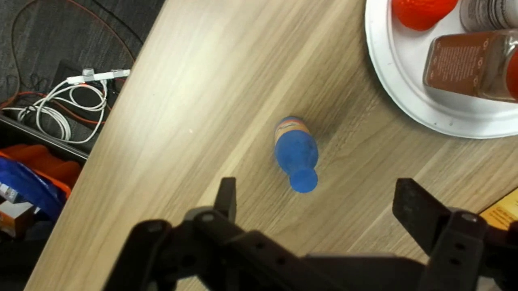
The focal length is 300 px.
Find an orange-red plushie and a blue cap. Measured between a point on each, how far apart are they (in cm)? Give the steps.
Orange-red plushie: pixel (419, 13), depth ≈ 21.7 cm
Blue cap: pixel (302, 177), depth ≈ 17.9 cm
Difference in the image plane ≈ 14.7 cm
Depth difference = 21.7 - 17.9 = 3.8 cm
Straight-line distance = sqrt(difference in the image plane^2 + depth difference^2) = sqrt(14.7^2 + 3.8^2) = 15.2 cm
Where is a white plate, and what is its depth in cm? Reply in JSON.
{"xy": [463, 116], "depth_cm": 25.6}
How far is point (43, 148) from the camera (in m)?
1.306
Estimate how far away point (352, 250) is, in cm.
32.3
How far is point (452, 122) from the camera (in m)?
0.255
